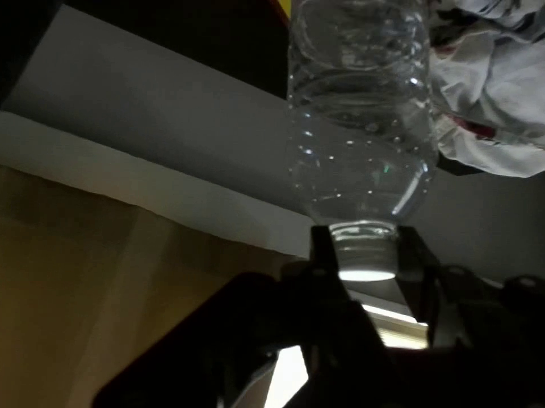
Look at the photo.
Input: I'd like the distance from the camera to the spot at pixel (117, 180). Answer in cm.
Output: 79.7 centimetres or so.
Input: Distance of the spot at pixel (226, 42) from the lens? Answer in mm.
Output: Somewhere near 604 millimetres.
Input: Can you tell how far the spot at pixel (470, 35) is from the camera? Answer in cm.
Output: About 36.9 centimetres.
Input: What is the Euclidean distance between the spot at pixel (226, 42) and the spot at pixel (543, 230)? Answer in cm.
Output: 112.8 centimetres
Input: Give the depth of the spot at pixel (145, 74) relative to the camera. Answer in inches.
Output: Its depth is about 34.3 inches.
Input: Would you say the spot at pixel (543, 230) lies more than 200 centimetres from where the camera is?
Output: no
